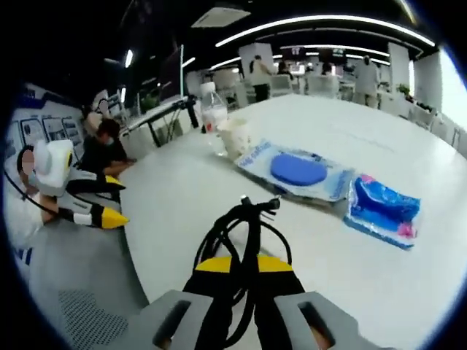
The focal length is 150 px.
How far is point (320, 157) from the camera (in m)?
0.276
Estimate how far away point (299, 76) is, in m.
2.649
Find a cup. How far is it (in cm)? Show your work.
Position in the image: (234, 130)
Endpoints: (223, 142), (250, 132)
Size in the image = sqrt((250 - 223)^2 + (142 - 132)^2) = 29 px
True size ≈ 5.7 cm
Depth = focal length * true size / size in the image = 150 * 5.7 / 29 = 29.5 cm
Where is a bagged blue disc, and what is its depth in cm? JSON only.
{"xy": [292, 170], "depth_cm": 25.3}
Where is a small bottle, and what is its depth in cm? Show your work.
Position in the image: (214, 113)
Endpoints: (202, 120), (228, 117)
Size in the image = sqrt((228 - 202)^2 + (120 - 117)^2) = 26 px
True size ≈ 5.7 cm
Depth = focal length * true size / size in the image = 150 * 5.7 / 26 = 32.9 cm
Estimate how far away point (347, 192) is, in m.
0.171
